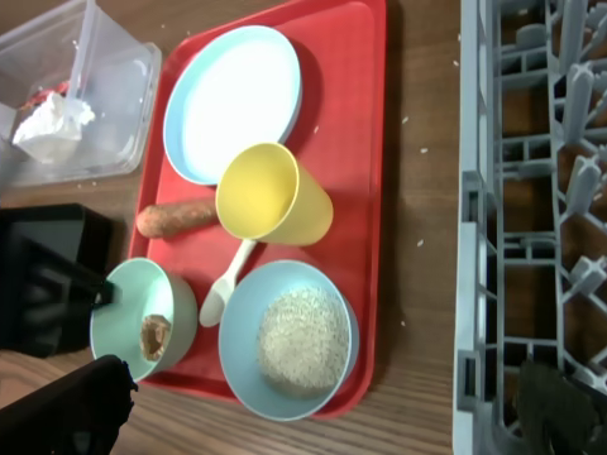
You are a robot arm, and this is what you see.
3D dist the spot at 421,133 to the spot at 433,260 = 11.1 cm
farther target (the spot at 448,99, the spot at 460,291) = The spot at 448,99
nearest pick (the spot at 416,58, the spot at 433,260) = The spot at 433,260
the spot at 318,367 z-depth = 32.8 cm
